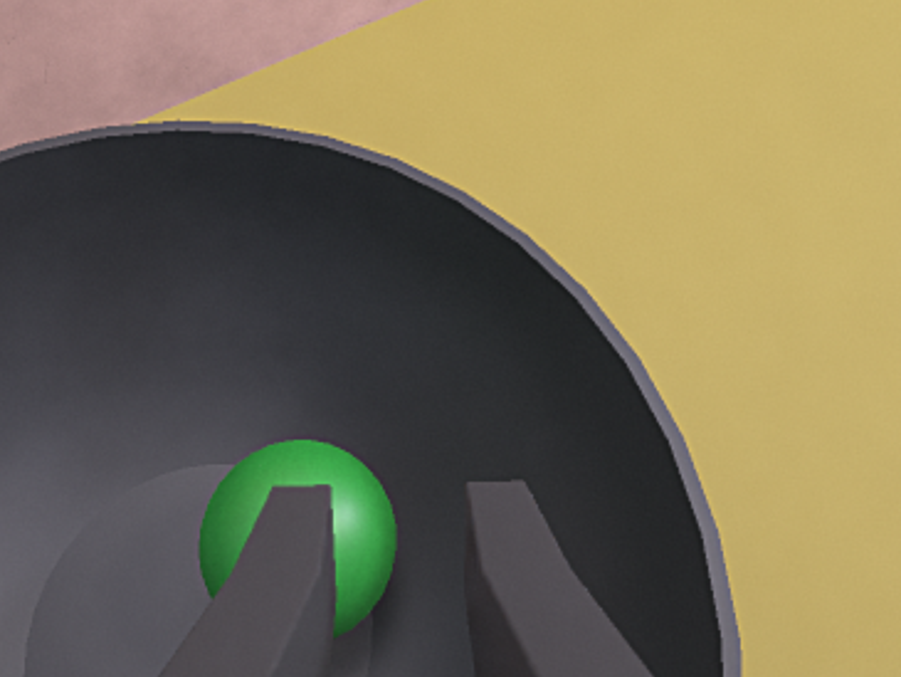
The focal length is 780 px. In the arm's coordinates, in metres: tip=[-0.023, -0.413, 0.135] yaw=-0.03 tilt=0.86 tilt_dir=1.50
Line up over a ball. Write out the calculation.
Ball: pixel (354, 520)
Spot straight below the gripper: (380, 644)
Error right in the picture ~ -0.006 m
Error up in the picture ~ 0.018 m
Picture right, in the arm's axes = (cos(yaw), sin(yaw)) = (cos(-0.03), sin(-0.03)) = (1.000, -0.030)
Picture up, in the arm's axes = (-sin(yaw), cos(yaw)) = (0.030, 1.000)
Move = error right * picture right + error up * picture up = -0.006 * (1.000, -0.030) + 0.018 * (0.030, 1.000) = (-0.005, 0.018) m
Target = tip + move = (-0.023, -0.413) + (-0.005, 0.018) = (-0.028, -0.395) m
Distance to move = sqrt((-0.005)**2 + 0.018**2) = 0.019 m
Lined up before the move (within 0.02 m)? 0.019 < 0.02, so yes
